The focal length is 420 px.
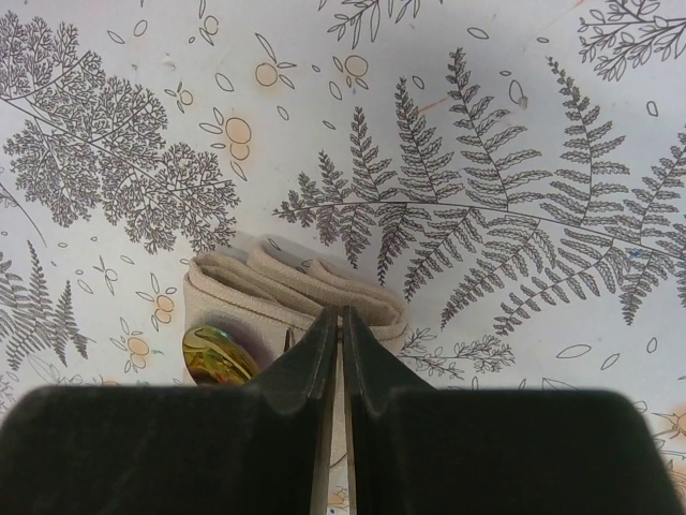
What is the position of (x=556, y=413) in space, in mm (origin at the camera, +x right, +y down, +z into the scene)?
(17, 12, 33)

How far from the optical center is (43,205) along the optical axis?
204 millimetres

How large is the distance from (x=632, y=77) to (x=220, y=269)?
154mm

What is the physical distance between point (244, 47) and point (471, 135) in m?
0.087

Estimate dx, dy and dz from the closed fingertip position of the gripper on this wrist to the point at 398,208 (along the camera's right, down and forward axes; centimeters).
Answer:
(2.2, -3.9, 1.0)

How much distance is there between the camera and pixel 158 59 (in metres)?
0.162

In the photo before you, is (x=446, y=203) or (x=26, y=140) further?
(x=26, y=140)

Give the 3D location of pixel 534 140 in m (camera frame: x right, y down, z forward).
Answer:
(0.063, -0.040, 0.139)

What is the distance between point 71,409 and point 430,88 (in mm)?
138

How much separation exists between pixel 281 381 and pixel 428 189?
0.320 feet

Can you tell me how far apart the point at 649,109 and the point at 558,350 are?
0.089 metres

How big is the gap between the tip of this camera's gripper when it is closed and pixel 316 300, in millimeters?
20

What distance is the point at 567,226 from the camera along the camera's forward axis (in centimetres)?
14.6

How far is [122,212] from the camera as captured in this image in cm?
19.3

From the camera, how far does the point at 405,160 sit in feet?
0.498

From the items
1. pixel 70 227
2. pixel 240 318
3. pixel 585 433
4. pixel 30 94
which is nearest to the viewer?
pixel 585 433

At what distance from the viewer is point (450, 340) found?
0.174 metres

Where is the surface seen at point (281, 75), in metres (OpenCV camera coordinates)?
(-0.022, -0.068, 0.152)

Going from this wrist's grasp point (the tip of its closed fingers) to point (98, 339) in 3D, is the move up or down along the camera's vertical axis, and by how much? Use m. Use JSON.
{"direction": "down", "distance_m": 0.023}

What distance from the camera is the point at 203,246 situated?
18.9 centimetres

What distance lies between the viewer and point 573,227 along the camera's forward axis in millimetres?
146

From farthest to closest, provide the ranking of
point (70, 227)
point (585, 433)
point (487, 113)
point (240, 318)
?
point (70, 227), point (240, 318), point (487, 113), point (585, 433)

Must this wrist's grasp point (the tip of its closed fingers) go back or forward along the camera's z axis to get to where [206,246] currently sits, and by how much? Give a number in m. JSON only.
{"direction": "forward", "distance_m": 0.039}

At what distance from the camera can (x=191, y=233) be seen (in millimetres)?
187

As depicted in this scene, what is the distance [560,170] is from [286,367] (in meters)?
0.112

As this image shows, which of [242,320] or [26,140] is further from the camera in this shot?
[26,140]

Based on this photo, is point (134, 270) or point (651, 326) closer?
point (651, 326)
